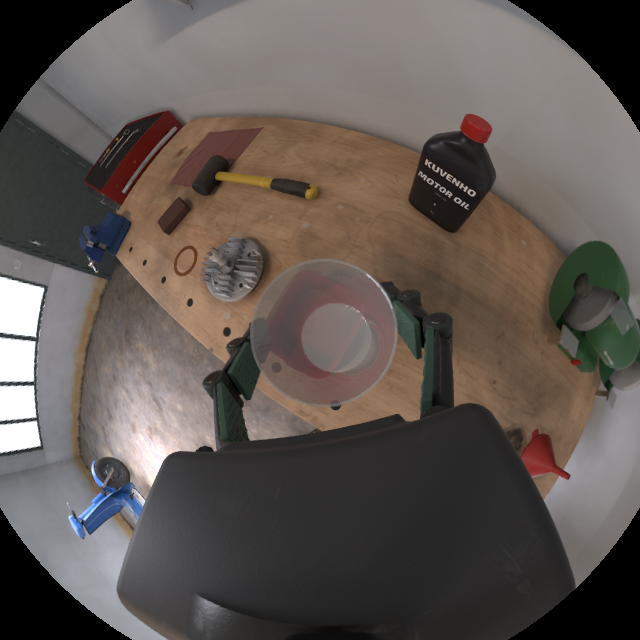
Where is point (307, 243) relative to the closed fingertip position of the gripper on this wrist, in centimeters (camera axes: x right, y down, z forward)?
(-2.5, -14.2, 22.5)

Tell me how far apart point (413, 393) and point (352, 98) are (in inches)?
24.45

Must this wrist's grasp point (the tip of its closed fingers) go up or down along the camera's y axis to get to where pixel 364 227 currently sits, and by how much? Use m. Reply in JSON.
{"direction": "up", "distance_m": 0.171}

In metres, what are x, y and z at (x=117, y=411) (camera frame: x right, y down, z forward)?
(-2.083, 0.941, 1.488)

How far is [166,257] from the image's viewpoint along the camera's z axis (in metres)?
0.45

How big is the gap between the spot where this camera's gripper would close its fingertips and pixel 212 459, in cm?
13.3

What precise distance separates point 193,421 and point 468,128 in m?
1.88

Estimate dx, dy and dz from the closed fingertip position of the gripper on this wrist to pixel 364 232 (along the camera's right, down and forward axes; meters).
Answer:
(0.079, -0.161, 0.211)

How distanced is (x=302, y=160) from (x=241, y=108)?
383 mm

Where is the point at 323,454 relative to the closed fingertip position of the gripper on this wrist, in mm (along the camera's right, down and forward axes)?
(-1, 27, -130)

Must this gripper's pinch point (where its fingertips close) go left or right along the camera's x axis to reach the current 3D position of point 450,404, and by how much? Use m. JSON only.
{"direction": "right", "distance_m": 0.044}

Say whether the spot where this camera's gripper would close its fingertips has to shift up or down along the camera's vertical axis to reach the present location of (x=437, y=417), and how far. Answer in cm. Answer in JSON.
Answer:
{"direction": "down", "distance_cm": 2.0}

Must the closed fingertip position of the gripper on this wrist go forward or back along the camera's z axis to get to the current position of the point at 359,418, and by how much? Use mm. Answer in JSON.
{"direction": "forward", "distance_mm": 176}

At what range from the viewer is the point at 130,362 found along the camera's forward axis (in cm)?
149.6

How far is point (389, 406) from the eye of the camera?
34.1 centimetres

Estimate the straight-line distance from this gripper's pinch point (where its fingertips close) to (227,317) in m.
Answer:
0.29

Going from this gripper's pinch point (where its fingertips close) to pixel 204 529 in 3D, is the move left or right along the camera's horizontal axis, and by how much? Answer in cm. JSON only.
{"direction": "left", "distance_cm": 2.6}

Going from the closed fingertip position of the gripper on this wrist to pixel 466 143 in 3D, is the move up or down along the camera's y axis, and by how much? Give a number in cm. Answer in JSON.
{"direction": "up", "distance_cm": 22.3}

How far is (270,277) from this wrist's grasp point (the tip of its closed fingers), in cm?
25.9

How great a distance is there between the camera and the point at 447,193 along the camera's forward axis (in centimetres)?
27.0
